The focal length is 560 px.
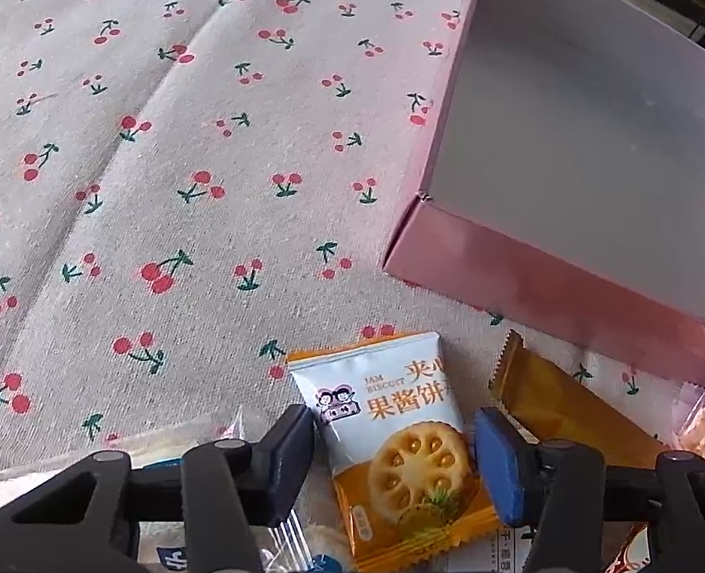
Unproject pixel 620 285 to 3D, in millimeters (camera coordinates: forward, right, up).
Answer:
(155, 81, 0)

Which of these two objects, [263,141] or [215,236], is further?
[263,141]

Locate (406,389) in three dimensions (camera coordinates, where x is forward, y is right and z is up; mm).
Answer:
(159, 15, -30)

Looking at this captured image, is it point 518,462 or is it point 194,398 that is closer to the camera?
point 518,462

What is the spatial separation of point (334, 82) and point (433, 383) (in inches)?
5.48

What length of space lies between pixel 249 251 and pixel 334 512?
90mm

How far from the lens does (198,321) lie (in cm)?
17.2

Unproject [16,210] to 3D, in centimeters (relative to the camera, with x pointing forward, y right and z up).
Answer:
(17.5, -12.3, 2.8)

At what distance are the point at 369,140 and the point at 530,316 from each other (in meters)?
0.09

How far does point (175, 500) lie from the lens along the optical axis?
3.63 inches

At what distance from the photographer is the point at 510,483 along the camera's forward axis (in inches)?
3.91

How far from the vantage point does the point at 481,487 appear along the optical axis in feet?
0.47

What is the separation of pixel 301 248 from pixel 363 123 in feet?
0.21

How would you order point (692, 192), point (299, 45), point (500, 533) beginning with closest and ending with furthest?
1. point (500, 533)
2. point (299, 45)
3. point (692, 192)

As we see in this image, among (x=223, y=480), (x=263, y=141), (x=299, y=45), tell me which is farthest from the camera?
(x=299, y=45)

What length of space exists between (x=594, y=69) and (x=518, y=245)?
19.1 cm

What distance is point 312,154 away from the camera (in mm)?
209

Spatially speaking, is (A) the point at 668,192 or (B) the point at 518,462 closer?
(B) the point at 518,462

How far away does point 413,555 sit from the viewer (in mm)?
133

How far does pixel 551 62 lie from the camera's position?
0.887 ft

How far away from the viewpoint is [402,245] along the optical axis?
17.3cm

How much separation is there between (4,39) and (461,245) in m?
0.23

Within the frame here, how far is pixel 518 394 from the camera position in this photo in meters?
0.17
